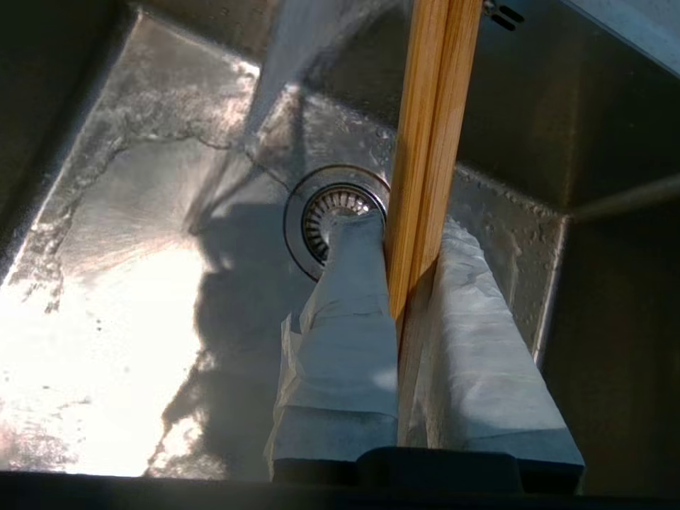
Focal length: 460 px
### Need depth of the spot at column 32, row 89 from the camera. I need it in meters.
I'd say 0.326 m.

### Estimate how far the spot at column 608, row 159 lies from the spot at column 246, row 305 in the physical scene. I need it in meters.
Straight line: 0.352 m.

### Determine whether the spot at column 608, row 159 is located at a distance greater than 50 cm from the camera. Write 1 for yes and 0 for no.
0

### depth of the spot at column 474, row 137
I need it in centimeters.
44.5 cm or so.

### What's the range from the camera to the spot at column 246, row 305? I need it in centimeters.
Looks like 40.8 cm.

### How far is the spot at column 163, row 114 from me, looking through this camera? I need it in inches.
16.2 in from the camera.

